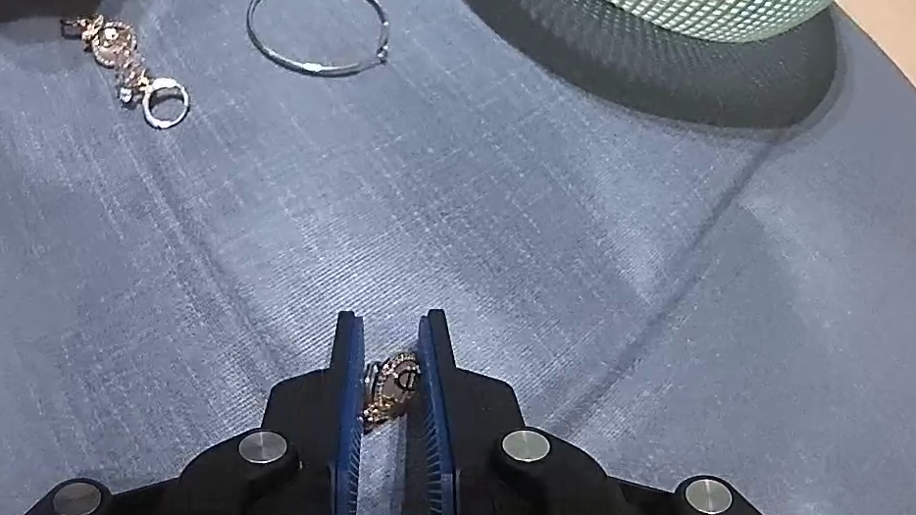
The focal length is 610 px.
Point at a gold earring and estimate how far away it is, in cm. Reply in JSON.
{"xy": [394, 382], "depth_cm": 12.9}
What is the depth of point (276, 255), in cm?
14.1
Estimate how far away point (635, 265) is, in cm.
15.3
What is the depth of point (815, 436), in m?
0.13
